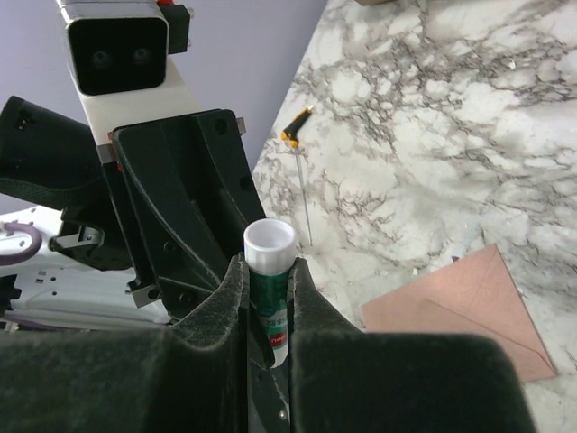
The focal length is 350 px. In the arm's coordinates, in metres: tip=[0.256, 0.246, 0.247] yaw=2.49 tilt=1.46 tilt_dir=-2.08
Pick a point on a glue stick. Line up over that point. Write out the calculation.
Glue stick: pixel (269, 238)
Spot straight below the gripper: (526, 332)
Error right in the picture ≈ 0.016 m (measured parallel to the ground, though from here the point appears left of the landing spot)
Error up in the picture ≈ 0.002 m
Picture right, in the arm's axes = (cos(yaw), sin(yaw)) = (cos(2.49), sin(2.49)) = (-0.795, 0.606)
Picture up, in the arm's axes = (-sin(yaw), cos(yaw)) = (-0.606, -0.795)
Move = error right × picture right + error up × picture up = 0.016 × (-0.795, 0.606) + 0.002 × (-0.606, -0.795) = (-0.014, 0.008) m
Target = tip + move = (0.256, 0.246) + (-0.014, 0.008) = (0.242, 0.254) m
Distance to move = √((-0.014)² + 0.008²) = 0.016 m
Lined up to begin with (within 0.02 m)? 0.016 < 0.02, so yes
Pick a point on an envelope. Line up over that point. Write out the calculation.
Envelope: pixel (470, 297)
Spot straight below the gripper: (526, 332)
Error right in the picture ≈ -0.034 m
Error up in the picture ≈ 0.037 m
Picture right, in the arm's axes = (cos(yaw), sin(yaw)) = (cos(2.49), sin(2.49)) = (-0.795, 0.606)
Picture up, in the arm's axes = (-sin(yaw), cos(yaw)) = (-0.606, -0.795)
Move = error right × picture right + error up × picture up = -0.034 × (-0.795, 0.606) + 0.037 × (-0.606, -0.795) = (0.005, -0.050) m
Target = tip + move = (0.256, 0.246) + (0.005, -0.050) = (0.261, 0.196) m
Distance to move = √(0.005² + (-0.050)²) = 0.050 m
Lined up to begin with (within 0.02 m)? 0.050 ≥ 0.02, so no
